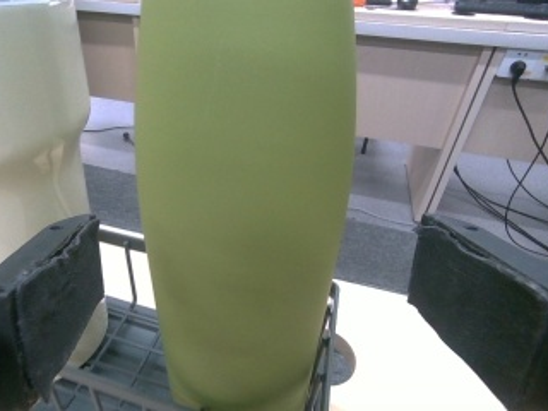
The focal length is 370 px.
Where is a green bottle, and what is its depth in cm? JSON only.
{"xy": [244, 110], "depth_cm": 9.1}
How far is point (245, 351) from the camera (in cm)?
13.2
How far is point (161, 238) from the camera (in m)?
0.118
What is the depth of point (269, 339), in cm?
13.0
